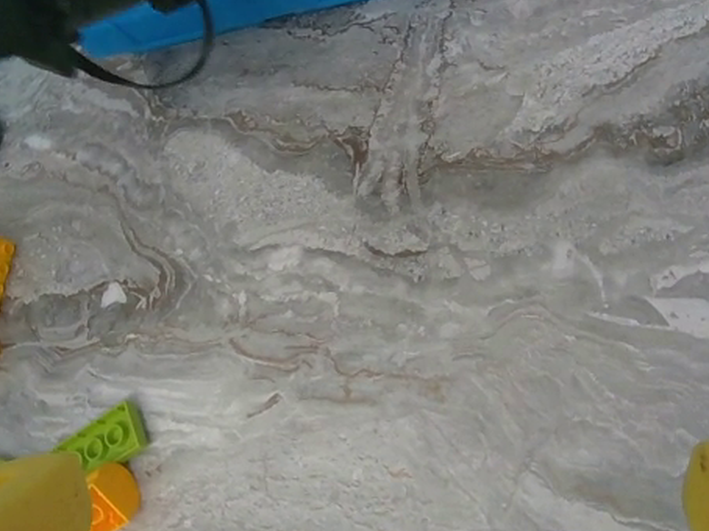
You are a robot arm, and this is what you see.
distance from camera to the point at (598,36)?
It's 36.4 centimetres away.

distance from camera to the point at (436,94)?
It's 39.2 centimetres away.

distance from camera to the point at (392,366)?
It's 34.5 centimetres away.

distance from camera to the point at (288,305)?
It's 38.2 centimetres away.

